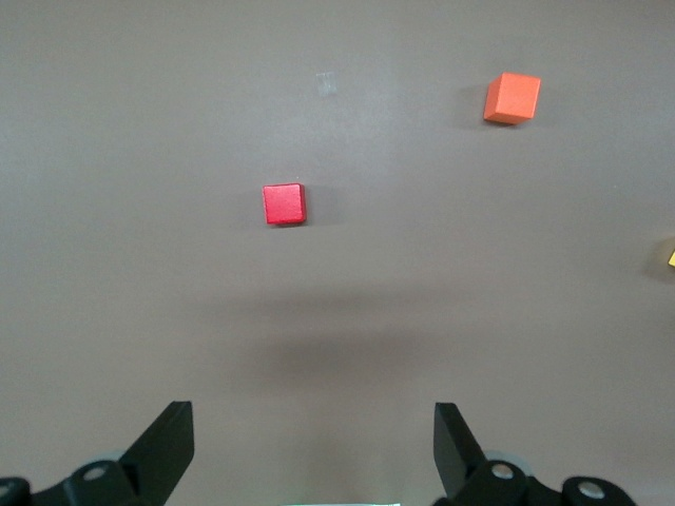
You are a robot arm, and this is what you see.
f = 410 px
Query: The red block at (284, 203) width?
[A] 27 mm
[B] 13 mm
[C] 54 mm
Result: [C]
Query: What's the actual width across the orange block at (510, 97)?
[A] 64 mm
[B] 119 mm
Result: [A]
Query: the depth at the red block at (284, 203)?
[A] 355 mm
[B] 532 mm
Result: [B]
